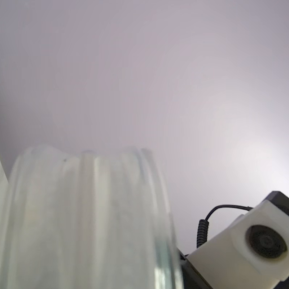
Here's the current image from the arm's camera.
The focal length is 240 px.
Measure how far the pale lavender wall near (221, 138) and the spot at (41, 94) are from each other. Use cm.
51

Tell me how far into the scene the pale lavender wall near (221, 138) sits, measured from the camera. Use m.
0.73

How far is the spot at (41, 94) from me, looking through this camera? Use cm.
63

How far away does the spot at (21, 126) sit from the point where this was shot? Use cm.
65

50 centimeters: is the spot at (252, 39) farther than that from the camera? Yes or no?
yes

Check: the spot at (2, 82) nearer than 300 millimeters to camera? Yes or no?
no

